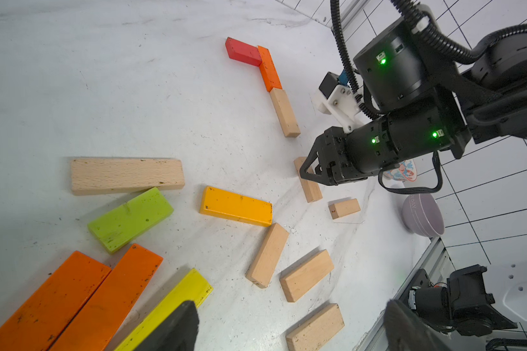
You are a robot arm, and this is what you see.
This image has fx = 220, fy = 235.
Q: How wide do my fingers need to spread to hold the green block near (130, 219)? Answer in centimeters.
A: Roughly 3.0 cm.
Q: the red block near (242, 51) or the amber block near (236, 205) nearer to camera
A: The amber block.
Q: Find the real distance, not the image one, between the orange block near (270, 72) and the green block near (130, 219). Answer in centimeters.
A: Roughly 32.7 cm.
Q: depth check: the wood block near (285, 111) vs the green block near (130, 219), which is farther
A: The wood block.
